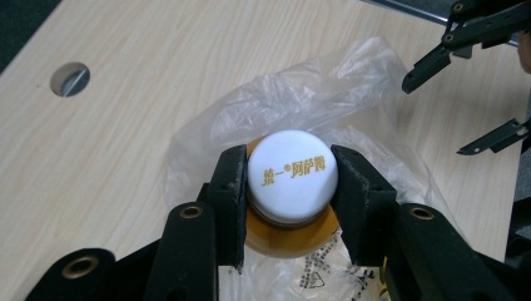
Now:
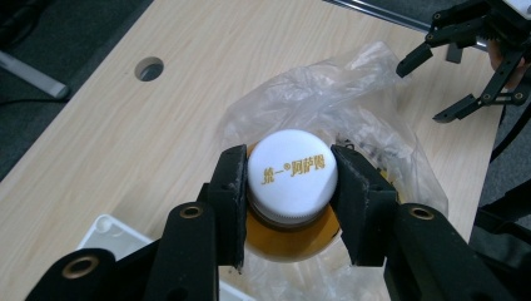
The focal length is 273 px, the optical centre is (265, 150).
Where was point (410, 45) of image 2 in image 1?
[408, 37]
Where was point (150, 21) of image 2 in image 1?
[71, 13]
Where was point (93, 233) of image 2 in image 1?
out of view
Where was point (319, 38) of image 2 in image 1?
[294, 30]
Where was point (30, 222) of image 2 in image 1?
out of view
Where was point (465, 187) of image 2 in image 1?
[487, 225]
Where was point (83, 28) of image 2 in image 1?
[25, 17]
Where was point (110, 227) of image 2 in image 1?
out of view
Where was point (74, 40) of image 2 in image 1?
[16, 32]
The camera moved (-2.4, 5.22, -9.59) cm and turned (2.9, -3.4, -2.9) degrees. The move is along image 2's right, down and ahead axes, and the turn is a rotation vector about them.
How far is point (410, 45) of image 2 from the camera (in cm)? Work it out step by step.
Same point in image 1: (408, 37)
Lens distortion: small
Corrected for the turn = (408, 37) rotated by (-2.9, 3.4, 2.9) degrees = (432, 57)
Shift in x = 432 - 410 = 22 px
Pixels from centre = 432 - 265 = 167 px
Depth = (focal length · move right - pixels from centre · move ahead) / shift = (273 · (-2.4) - 167 · (-9.59)) / 22 = (-655.2 - (-1601.53)) / 22 = 946.33 / 22 = 43.0 cm
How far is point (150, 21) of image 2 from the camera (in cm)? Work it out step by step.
Same point in image 1: (71, 13)
Lens distortion: small
Corrected for the turn = (71, 13) rotated by (-2.9, 3.4, 2.9) degrees = (105, 26)
Shift in x = 105 - 150 = -45 px
Pixels from centre = 105 - 265 = -160 px
Depth = (focal length · move right - pixels from centre · move ahead) / shift = (273 · (-2.4) - (-160) · (-9.59)) / (-45) = (-655.2 - 1534.4) / (-45) = -2189.6 / (-45) = 48.7 cm
